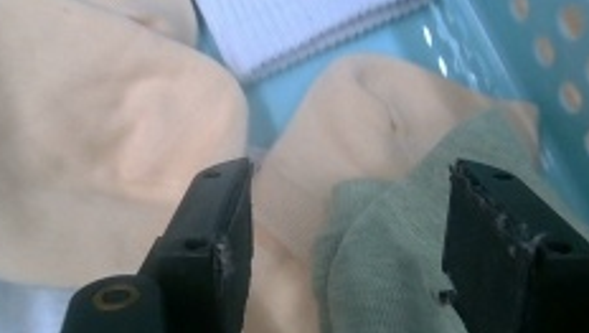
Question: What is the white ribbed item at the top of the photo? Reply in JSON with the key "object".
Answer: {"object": "piece of white ribbed fabric"}

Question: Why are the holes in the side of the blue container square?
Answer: The holes in the blue container's side are round, not square.

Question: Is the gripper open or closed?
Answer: It is open.

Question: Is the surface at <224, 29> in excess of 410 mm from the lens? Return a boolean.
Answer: False

